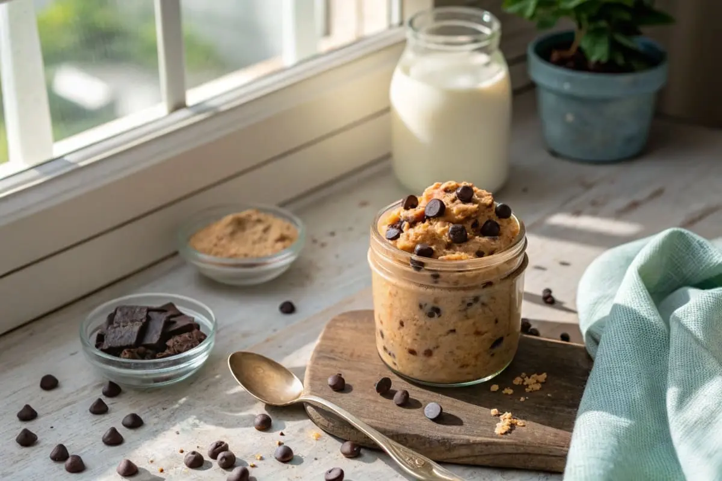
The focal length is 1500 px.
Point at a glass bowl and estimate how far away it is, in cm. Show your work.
Position in the image: (148, 366)
Edge pixels: (83, 350), (214, 337)
Span in the image = sqrt((214 - 83)^2 + (350 - 337)^2) = 132 px
True span: about 7.5 cm
Distance = focal length * true span / span in the image = 1500 * 7.5 / 132 = 85.2 cm
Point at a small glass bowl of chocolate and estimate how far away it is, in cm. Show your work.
Position in the image: (148, 338)
Edge pixels: (82, 343), (214, 333)
Span in the image = sqrt((214 - 82)^2 + (343 - 333)^2) = 132 px
True span: about 7.6 cm
Distance = focal length * true span / span in the image = 1500 * 7.6 / 132 = 86.4 cm
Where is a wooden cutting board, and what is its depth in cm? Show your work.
Position in the image: (458, 404)
Edge pixels: (306, 380), (574, 416)
Span in the image = sqrt((574 - 306)^2 + (416 - 380)^2) = 270 px
True span: about 14.9 cm
Distance = focal length * true span / span in the image = 1500 * 14.9 / 270 = 82.8 cm
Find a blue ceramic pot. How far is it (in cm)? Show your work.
Position in the image: (595, 104)
Edge pixels: (531, 78), (651, 119)
Span in the image = sqrt((651 - 531)^2 + (119 - 78)^2) = 127 px
True span: about 9.4 cm
Distance = focal length * true span / span in the image = 1500 * 9.4 / 127 = 111.0 cm
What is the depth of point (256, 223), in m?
0.983
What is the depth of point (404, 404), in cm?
82.2
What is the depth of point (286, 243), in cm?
97.0
